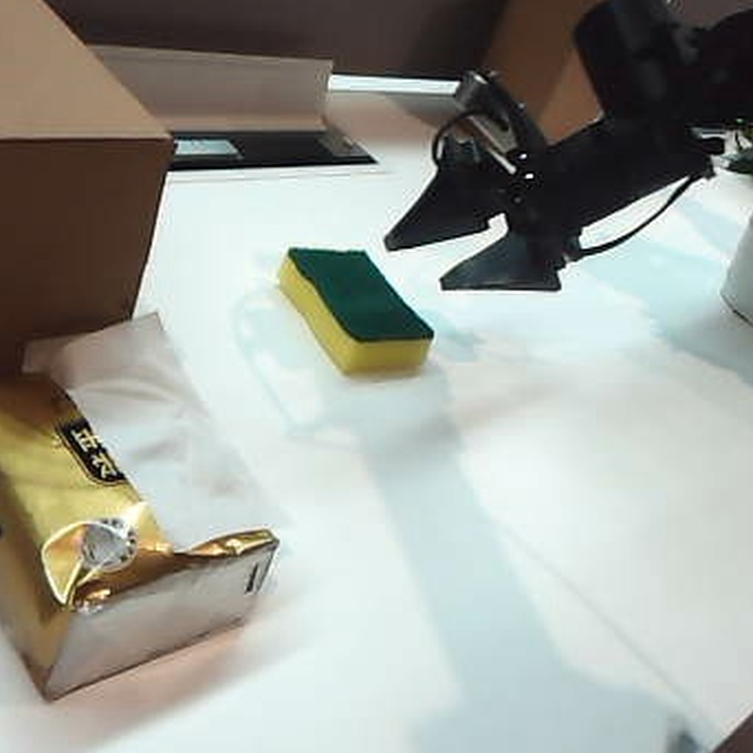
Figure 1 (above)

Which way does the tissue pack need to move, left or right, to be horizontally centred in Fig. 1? right
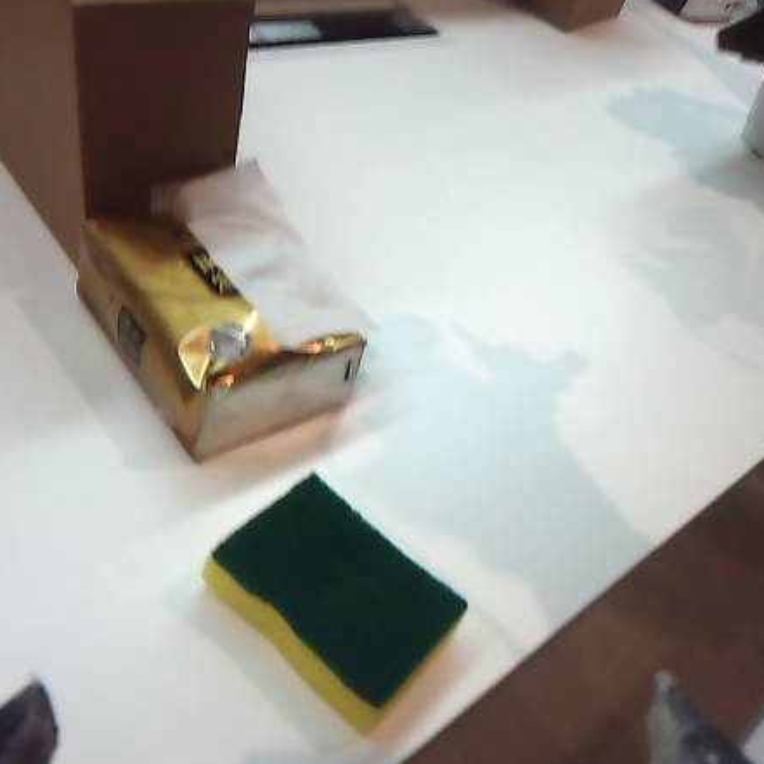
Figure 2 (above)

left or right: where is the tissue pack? left
